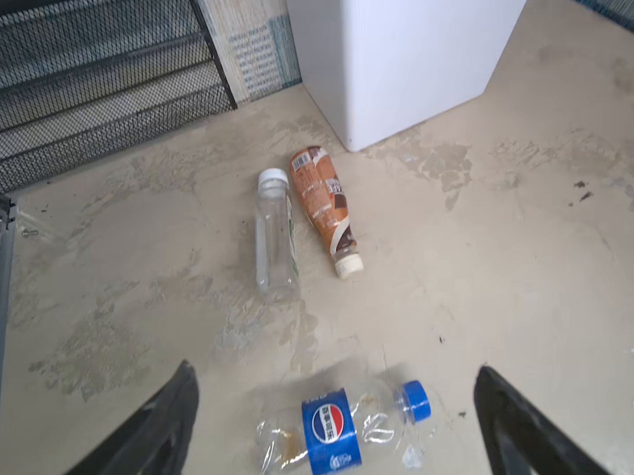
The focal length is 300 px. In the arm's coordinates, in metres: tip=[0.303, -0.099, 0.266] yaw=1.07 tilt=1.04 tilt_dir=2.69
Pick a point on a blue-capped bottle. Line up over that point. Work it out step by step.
Blue-capped bottle: at (350, 426)
Spot straight below the gripper: (350, 404)
Error right in the image ≈ 0.000 m
Error up in the image ≈ -0.015 m
Image right, in the arm's axes = (cos(yaw), sin(yaw)) = (cos(1.07), sin(1.07)) = (0.480, 0.877)
Image up, in the arm's axes = (-sin(yaw), cos(yaw)) = (-0.877, 0.480)
Move = error right * image right + error up * image up = 0.000 * (0.480, 0.877) + (-0.015) * (-0.877, 0.480) = (0.013, -0.007) m
New position = tip + move = (0.303, -0.099) + (0.013, -0.007) = (0.316, -0.106) m
Distance to move = sqrt(0.013^2 + (-0.007)^2) = 0.015 m
Lined up before the move (within 0.02 m)? 0.015 < 0.02, so yes
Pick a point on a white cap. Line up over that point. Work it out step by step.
White cap: at (350, 265)
Spot straight below the gripper: (350, 404)
Error right in the image ≈ 0.004 m
Error up in the image ≈ 0.129 m
Image right, in the arm's axes = (cos(yaw), sin(yaw)) = (cos(1.07), sin(1.07)) = (0.480, 0.877)
Image up, in the arm's axes = (-sin(yaw), cos(yaw)) = (-0.877, 0.480)
Move = error right * image right + error up * image up = 0.004 * (0.480, 0.877) + 0.129 * (-0.877, 0.480) = (-0.111, 0.065) m
New position = tip + move = (0.303, -0.099) + (-0.111, 0.065) = (0.192, -0.034) m
Distance to move = sqrt((-0.111)^2 + 0.065^2) = 0.129 m
Lined up before the move (within 0.02 m)? 0.129 >= 0.02, so no
